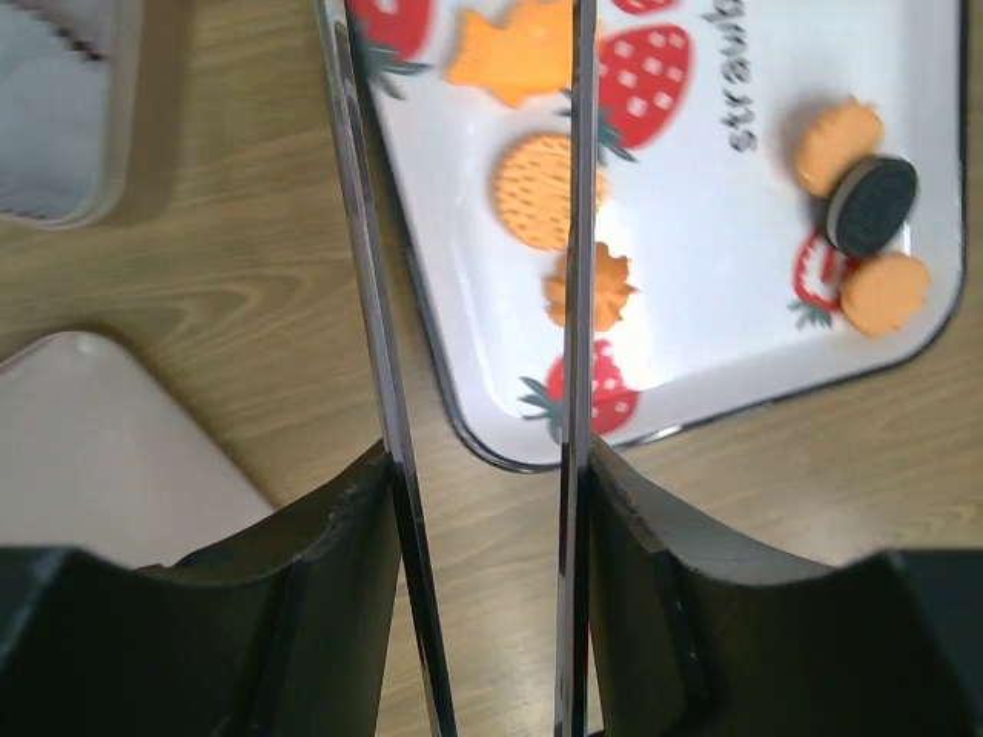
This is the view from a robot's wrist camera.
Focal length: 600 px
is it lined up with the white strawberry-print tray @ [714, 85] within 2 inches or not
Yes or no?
no
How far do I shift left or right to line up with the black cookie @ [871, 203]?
right: 17.2 centimeters
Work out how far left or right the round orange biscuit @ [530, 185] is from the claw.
right: 1.7 centimeters
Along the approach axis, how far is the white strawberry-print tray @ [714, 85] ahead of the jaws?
about 18.5 centimeters
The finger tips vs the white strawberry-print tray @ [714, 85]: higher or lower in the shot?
lower
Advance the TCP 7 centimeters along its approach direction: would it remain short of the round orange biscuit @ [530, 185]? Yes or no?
yes
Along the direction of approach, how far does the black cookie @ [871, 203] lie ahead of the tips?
about 14.9 centimeters
